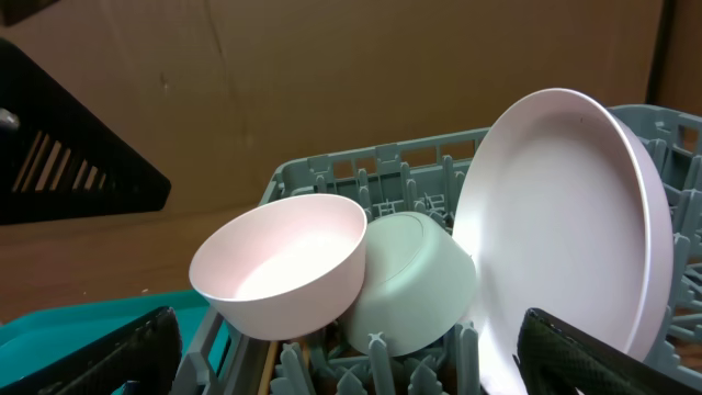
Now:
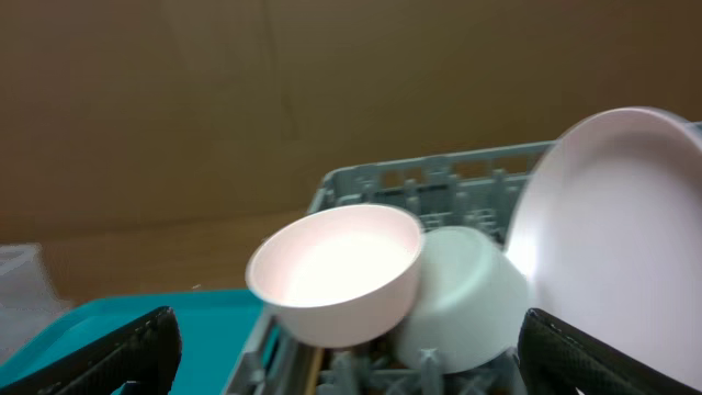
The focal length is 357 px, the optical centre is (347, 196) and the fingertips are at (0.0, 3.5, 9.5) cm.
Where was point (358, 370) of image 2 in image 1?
[310, 360]
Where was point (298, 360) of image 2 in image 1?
[250, 357]
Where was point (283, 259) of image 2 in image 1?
[230, 253]
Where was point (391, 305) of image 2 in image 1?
[338, 291]
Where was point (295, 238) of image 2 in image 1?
[243, 231]
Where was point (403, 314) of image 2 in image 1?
[351, 301]
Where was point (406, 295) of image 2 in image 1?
[353, 281]
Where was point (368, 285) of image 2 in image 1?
[314, 274]
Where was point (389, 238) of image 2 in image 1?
[336, 226]
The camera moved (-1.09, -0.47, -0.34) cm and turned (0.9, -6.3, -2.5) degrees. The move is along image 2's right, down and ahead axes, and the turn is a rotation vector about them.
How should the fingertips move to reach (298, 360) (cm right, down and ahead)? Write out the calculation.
Same point in image 1: (250, 357)
Lens distortion: small, but there's too little parallax to triangulate reliably
Estimated depth ≈ 26.9 cm
Right of the camera = (x - centre x) · depth / focal length = (298 - 347) · 26.9 / 357 = -3.7 cm
Down from the camera = (y - centre y) · depth / focal length = (360 - 196) · 26.9 / 357 = 12.4 cm
From the fingertips = (right, down, depth) - fingertips = (-3.7, 12.4, 26.9) - (0.0, 3.5, 9.5) = (-3.7, 8.9, 17.4) cm
Between the fingers? no
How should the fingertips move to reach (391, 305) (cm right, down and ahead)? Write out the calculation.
Same point in image 1: (338, 291)
Lens distortion: small
Corrected for the turn = (338, 291) rotated by (-0.9, 6.3, 2.5) degrees = (373, 298)
Shift in x = 373 - 391 = -18 px
Pixels from centre = 373 - 347 = 26 px
Depth = (focal length · move right - pixels from centre · move ahead) / shift = (357 · (-1.09) - 26 · (-0.34)) / (-18) = (-389.13 - (-8.84)) / (-18) = -380.29 / (-18) = 21.1 cm
Right of the camera = (x - centre x) · depth / focal length = (391 - 347) · 21.1 / 357 = 2.6 cm
Down from the camera = (y - centre y) · depth / focal length = (305 - 196) · 21.1 / 357 = 6.4 cm
From the fingertips = (right, down, depth) - fingertips = (2.6, 6.4, 21.1) - (0.0, 3.5, 9.5) = (2.6, 2.9, 11.6) cm
Between the fingers? no
